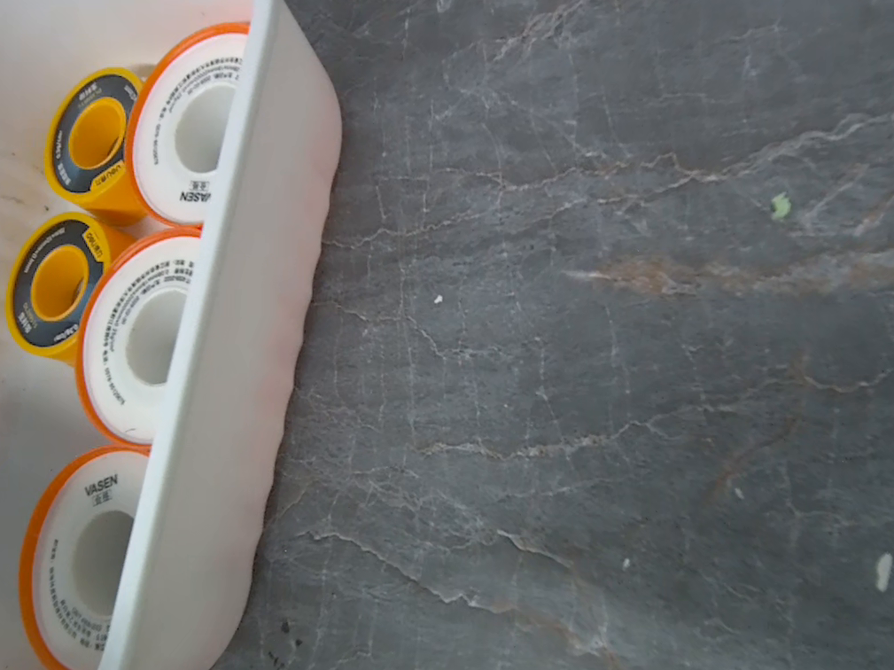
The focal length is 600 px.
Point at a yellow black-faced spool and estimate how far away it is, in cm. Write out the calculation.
Location: (65, 260)
Opposite edges: (24, 349), (91, 216)
Apparent span = √((91 - 24)² + (349 - 216)²) = 149 px
Real span ≈ 5.4 cm
Depth = focal length × real span / apparent span = 600 × 5.4 / 149 = 21.7 cm
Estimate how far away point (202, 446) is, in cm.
15.6
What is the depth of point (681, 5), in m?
0.19
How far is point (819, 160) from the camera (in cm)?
17.1
